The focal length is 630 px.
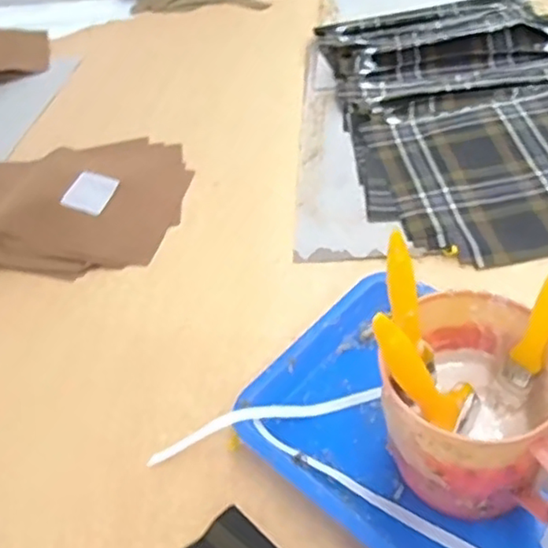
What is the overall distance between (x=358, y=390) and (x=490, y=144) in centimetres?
38.6

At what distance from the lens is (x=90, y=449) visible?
1.807 feet

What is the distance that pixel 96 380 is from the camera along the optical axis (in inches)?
23.59

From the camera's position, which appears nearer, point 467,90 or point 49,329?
point 49,329

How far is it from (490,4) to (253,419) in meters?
0.864

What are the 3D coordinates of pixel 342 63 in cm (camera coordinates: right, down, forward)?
(10.2, -31.6, 92.1)

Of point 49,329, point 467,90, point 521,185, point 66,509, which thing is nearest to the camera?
point 66,509

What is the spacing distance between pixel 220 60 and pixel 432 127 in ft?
1.378

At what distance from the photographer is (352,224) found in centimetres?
71.3

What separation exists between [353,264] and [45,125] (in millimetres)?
589

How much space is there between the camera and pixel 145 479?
52.9 centimetres

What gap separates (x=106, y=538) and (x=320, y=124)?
0.582 metres

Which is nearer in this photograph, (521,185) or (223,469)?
(223,469)

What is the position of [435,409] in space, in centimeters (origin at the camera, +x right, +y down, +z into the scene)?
(10.9, 9.0, 42.7)

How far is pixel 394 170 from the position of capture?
763mm

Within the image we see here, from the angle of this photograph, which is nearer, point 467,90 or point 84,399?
point 84,399

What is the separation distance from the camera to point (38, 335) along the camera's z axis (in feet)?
2.102

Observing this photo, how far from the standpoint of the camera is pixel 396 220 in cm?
70.1

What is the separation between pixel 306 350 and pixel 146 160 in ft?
1.379

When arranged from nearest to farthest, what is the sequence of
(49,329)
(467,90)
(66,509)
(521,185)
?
(66,509) < (49,329) < (521,185) < (467,90)

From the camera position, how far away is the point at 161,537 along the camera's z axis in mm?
493

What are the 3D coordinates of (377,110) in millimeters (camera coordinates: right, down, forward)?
(141, -223, 840)

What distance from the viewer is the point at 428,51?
0.925 m
